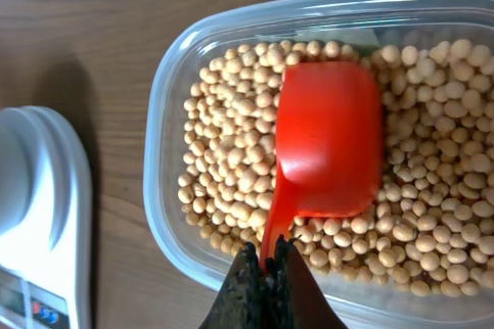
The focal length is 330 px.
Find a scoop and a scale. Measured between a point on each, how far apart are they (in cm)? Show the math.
Scoop: at (329, 132), depth ≈ 11.1 cm
Scale: at (39, 255), depth ≈ 28.1 cm
Difference in the image plane ≈ 23.0 cm
Depth difference = 28.1 - 11.1 = 17.0 cm
Distance = sqrt(difference in the image plane^2 + depth difference^2) = sqrt(23.0^2 + 17.0^2) = 28.6 cm
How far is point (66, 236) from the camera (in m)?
0.273
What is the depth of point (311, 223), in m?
0.137
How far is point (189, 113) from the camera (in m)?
0.161
